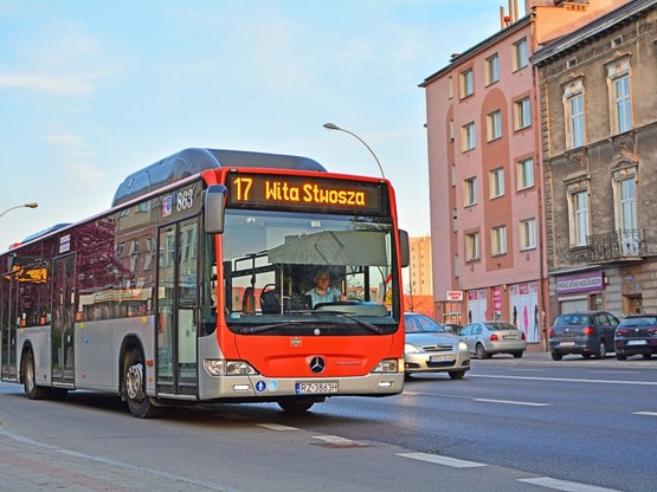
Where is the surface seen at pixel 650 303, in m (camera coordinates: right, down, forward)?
(12.59, 2.24, 41.60)

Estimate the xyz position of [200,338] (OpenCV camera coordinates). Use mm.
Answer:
(-1533, 1114, 12780)

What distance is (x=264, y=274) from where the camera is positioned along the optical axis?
12.8 meters

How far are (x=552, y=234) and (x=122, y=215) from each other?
35529 mm

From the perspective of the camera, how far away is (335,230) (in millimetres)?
13406

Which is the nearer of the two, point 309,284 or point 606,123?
point 309,284

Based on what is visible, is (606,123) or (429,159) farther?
(429,159)

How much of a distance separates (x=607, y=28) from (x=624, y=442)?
3555cm

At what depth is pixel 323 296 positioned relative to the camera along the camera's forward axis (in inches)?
514

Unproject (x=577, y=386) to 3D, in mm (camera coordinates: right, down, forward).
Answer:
(4575, 2582, 19589)

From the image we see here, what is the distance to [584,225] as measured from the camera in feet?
152

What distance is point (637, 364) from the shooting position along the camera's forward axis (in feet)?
95.4

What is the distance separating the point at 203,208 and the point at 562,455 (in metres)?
5.40

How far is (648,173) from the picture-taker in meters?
41.6

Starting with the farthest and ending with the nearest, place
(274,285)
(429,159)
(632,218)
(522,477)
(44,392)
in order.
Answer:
1. (429,159)
2. (632,218)
3. (44,392)
4. (274,285)
5. (522,477)

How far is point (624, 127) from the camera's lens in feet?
142

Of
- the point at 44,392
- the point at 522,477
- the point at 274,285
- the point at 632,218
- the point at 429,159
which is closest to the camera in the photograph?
the point at 522,477

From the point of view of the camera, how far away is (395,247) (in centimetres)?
1371

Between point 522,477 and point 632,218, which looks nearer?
point 522,477

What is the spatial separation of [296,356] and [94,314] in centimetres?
506

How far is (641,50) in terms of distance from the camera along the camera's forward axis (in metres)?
41.7

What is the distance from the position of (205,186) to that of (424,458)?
479 centimetres

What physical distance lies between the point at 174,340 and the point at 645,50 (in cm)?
3261
